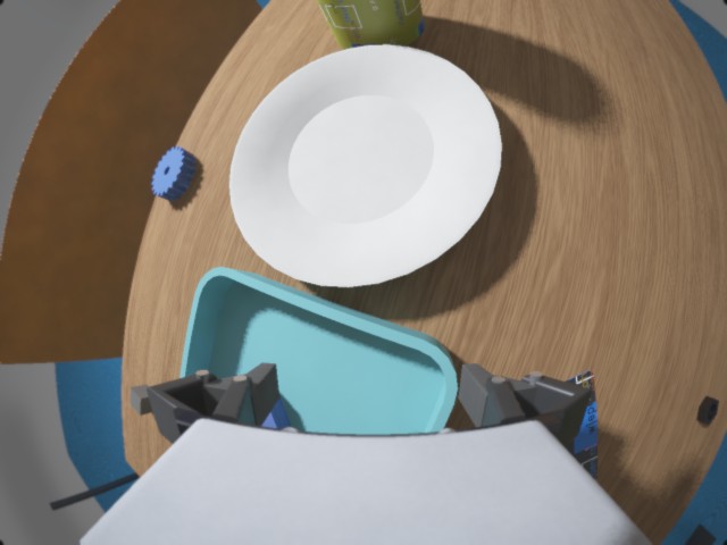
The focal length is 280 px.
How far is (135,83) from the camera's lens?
309mm

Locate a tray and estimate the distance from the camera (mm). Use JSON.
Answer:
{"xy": [320, 357], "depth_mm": 152}

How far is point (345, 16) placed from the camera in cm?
13.2

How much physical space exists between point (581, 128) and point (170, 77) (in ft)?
2.149

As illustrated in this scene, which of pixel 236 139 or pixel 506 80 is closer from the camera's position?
pixel 506 80

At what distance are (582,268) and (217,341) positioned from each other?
23.4cm

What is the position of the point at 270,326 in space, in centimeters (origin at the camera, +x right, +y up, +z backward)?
(-5.7, -3.3, -16.3)

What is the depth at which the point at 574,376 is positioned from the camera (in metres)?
0.117

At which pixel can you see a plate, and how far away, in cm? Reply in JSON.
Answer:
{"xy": [365, 166], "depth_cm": 15.8}

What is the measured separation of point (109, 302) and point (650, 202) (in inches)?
30.15

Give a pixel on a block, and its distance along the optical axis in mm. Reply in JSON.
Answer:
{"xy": [140, 400], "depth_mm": 174}

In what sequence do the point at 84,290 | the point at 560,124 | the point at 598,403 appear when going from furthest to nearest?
the point at 84,290 → the point at 560,124 → the point at 598,403

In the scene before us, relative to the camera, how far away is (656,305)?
0.341ft

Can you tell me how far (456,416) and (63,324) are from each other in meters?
0.628

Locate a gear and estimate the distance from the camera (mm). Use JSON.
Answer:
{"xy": [176, 176], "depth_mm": 190}

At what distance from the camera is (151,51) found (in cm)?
30.1

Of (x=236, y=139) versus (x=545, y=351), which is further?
(x=236, y=139)

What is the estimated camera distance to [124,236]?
409mm

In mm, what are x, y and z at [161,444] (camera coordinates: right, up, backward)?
(-198, -169, -188)

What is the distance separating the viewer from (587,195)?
124 millimetres

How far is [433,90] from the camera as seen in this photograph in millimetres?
144
